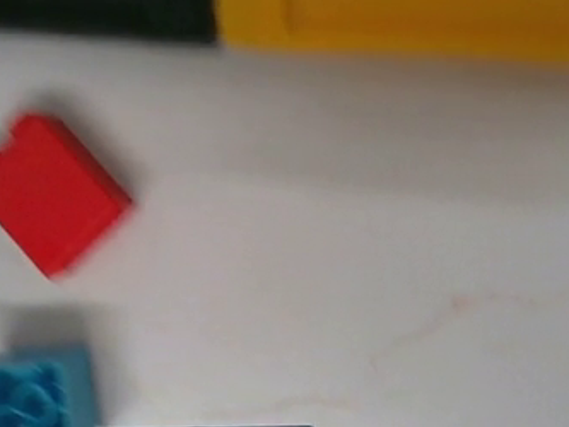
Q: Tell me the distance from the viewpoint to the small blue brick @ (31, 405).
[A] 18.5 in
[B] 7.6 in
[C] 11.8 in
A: B
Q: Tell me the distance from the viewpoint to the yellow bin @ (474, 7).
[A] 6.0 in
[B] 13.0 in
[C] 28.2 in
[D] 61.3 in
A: A
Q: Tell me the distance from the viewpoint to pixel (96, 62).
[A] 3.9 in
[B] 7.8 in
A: B
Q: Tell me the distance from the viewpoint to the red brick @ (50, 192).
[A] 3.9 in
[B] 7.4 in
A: B
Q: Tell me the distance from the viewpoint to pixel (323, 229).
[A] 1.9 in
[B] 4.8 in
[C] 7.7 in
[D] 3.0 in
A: C
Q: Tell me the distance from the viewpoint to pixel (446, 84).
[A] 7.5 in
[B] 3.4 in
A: A
